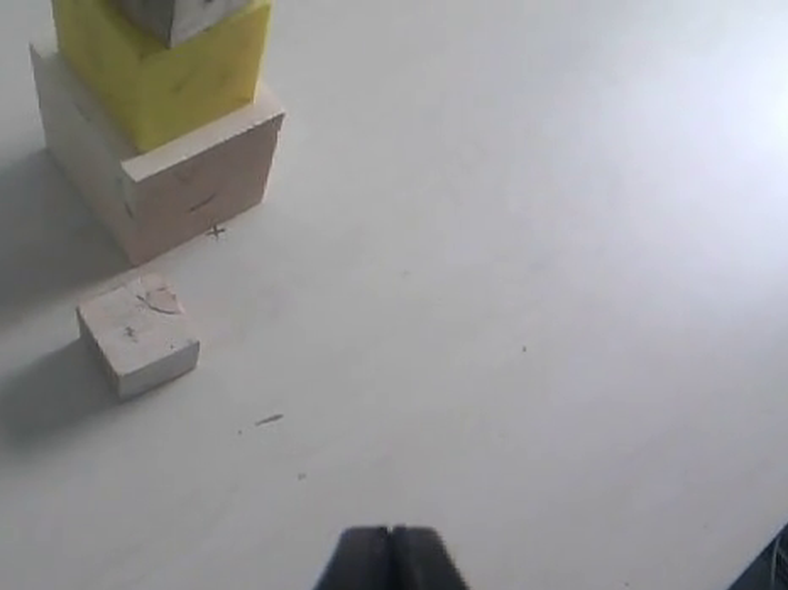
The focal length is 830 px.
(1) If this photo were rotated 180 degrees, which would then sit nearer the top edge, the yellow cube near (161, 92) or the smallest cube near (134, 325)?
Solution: the smallest cube
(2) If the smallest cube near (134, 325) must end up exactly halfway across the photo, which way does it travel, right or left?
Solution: right
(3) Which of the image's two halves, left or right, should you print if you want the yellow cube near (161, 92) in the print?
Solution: left
